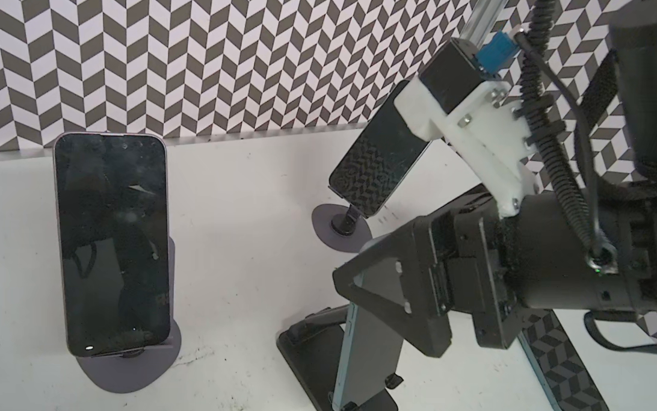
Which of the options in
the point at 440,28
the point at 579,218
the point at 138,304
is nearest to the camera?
the point at 579,218

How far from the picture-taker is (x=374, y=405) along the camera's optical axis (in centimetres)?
37.7

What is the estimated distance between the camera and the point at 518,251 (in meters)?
0.22

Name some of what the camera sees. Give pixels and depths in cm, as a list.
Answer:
- round grey stand (132, 371): 32.0 cm

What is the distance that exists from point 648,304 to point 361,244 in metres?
0.35

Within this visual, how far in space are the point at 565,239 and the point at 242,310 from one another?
0.29m

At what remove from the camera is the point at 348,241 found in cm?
53.1

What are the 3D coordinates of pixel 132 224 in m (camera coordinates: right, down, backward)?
(-0.140, 0.014, -0.271)

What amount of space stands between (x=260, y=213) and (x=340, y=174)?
11.2 centimetres

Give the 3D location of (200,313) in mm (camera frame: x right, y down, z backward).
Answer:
(-127, 101, -383)

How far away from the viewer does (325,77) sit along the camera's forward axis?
666mm

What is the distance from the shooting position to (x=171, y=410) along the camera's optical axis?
0.31m

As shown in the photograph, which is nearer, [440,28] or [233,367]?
[233,367]

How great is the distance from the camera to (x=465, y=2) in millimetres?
739

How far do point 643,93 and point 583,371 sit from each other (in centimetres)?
44.2

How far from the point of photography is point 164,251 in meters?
0.29

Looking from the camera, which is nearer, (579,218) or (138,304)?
(579,218)

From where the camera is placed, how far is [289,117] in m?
0.68
